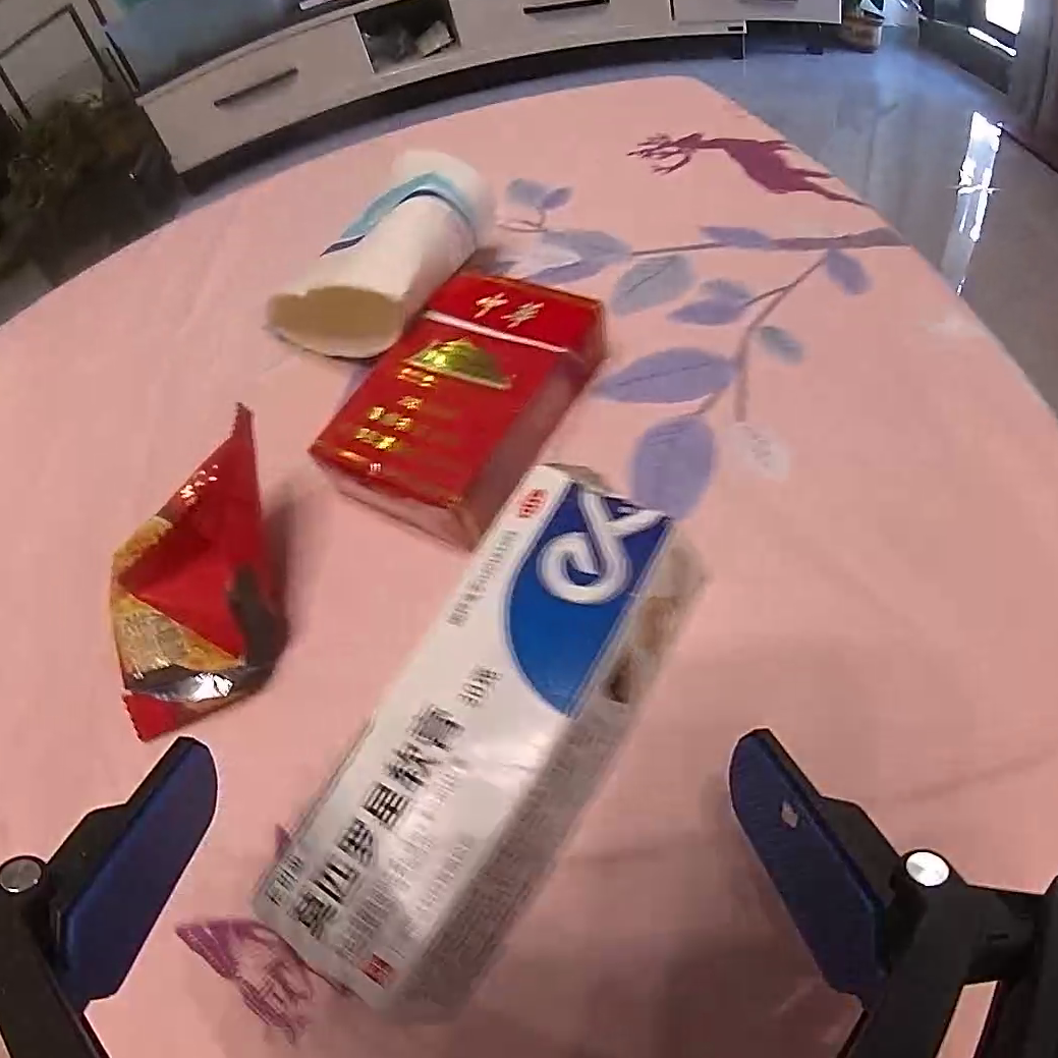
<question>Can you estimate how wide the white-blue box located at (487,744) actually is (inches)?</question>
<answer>2.0 in.</answer>
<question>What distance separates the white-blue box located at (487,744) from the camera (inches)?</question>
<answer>5.0 in.</answer>
